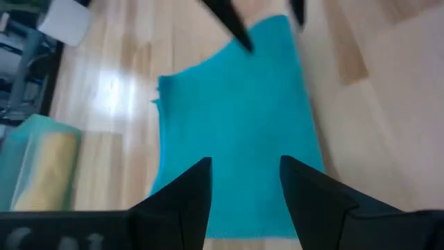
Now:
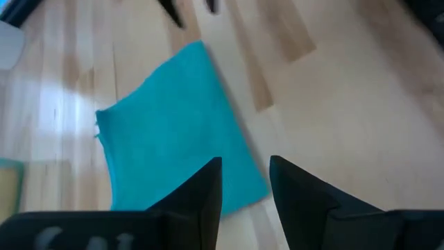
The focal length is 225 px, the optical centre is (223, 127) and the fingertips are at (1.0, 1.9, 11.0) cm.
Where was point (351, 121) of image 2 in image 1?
out of view
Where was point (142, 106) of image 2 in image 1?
[204, 79]
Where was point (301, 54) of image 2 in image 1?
[411, 14]
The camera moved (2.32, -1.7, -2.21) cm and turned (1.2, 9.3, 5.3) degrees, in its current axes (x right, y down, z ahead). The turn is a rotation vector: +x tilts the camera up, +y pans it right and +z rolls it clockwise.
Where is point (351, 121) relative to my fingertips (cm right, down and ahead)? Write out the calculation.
Same point in image 1: out of view, so can't triangulate
Depth by eye ≈ 14.0 cm
Right of the camera = (x - centre x) · depth / focal length = (351 - 223) · 14.0 / 225 = 8.0 cm
Down from the camera = (y - centre y) · depth / focal length = (121 - 127) · 14.0 / 225 = -0.4 cm
Offset = (right, down, depth) - fingertips = (8.0, -0.4, 14.0) - (1.0, 1.9, 11.0) = (7.0, -2.3, 3.0) cm
If I closed now, would that point be between the fingertips? no
